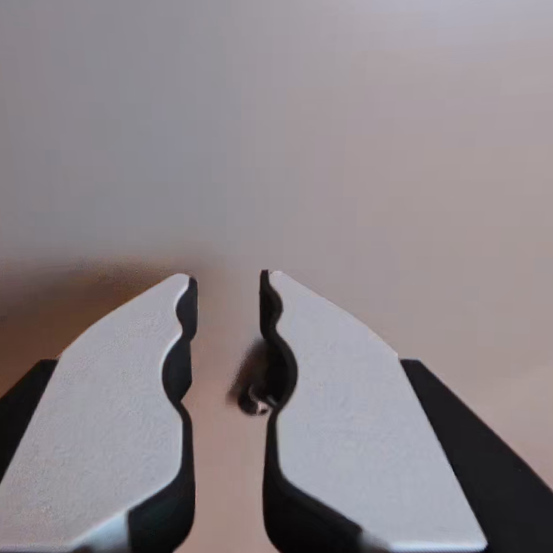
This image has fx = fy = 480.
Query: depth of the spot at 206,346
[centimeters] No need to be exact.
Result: about 20 cm
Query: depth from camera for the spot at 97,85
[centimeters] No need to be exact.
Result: about 14 cm
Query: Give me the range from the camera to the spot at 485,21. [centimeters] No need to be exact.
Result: about 15 cm
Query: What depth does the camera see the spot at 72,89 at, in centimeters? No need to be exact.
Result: about 14 cm
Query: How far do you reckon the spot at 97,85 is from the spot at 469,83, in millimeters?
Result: about 113 mm
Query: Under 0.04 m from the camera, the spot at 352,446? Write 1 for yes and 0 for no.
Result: 0
